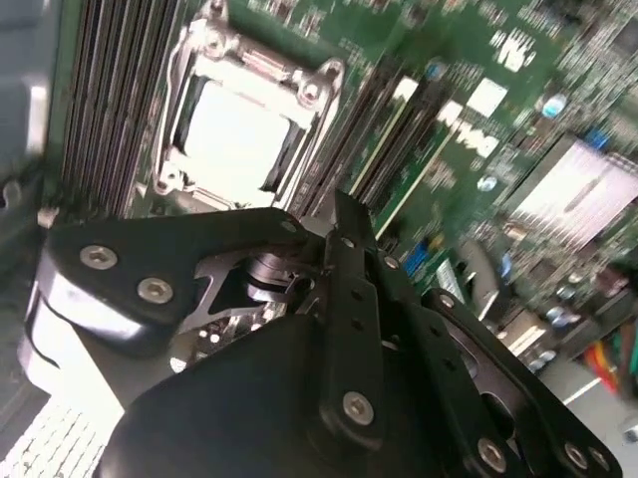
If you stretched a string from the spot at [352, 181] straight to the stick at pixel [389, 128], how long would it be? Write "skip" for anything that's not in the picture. 1.3 inches
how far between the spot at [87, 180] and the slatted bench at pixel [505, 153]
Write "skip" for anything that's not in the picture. skip
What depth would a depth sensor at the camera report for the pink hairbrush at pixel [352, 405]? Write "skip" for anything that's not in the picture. skip
